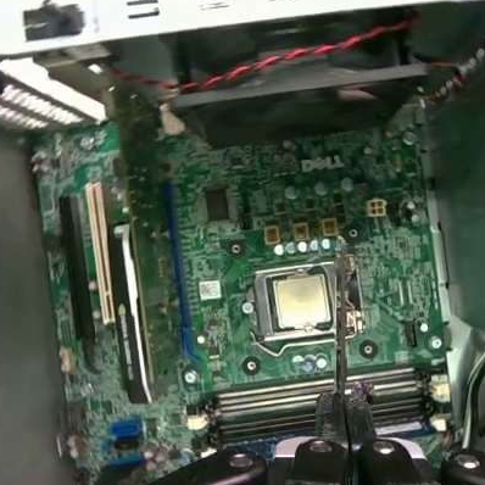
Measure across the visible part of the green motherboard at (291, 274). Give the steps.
Actual size ≈ 24.6 cm
Edge pixels: (53, 299), (436, 260)
Size in the image = sqrt((436 - 53)^2 + (299 - 260)^2) = 385 px
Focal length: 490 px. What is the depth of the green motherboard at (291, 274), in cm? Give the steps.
Depth = focal length * actual size / size in the image = 490 * 24.6 / 385 = 31.3 cm
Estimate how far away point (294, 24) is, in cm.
16.0
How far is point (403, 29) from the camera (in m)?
0.167
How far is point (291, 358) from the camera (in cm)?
30.9
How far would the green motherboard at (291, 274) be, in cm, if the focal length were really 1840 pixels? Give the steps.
Depth = focal length * actual size / size in the image = 1840 * 24.6 / 385 = 117.6 cm
